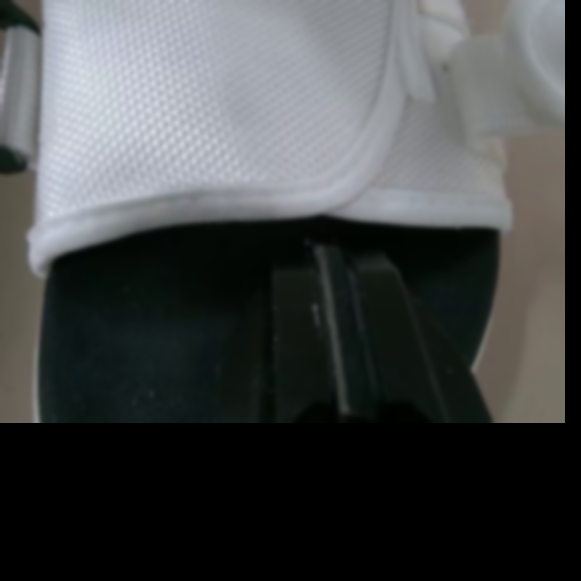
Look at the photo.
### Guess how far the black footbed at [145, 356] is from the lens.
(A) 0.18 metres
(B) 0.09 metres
(B)

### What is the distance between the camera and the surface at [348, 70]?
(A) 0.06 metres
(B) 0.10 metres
(B)

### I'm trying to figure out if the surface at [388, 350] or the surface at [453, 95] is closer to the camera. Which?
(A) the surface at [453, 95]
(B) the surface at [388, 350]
(B)

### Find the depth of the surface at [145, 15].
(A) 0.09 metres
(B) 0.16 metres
(A)

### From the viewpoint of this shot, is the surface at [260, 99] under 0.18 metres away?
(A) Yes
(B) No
(A)

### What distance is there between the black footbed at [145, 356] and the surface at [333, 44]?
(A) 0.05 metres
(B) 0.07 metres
(B)

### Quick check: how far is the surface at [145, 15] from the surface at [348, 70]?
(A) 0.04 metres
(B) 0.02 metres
(A)

